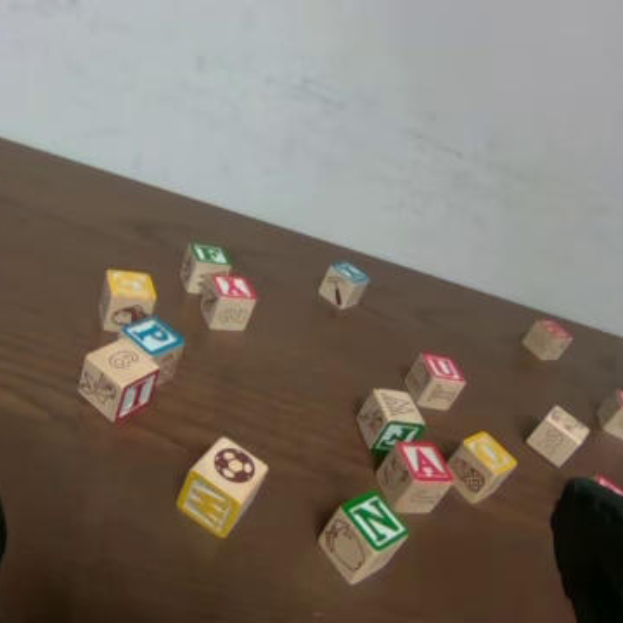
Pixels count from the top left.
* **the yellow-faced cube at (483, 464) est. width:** 0.04 m
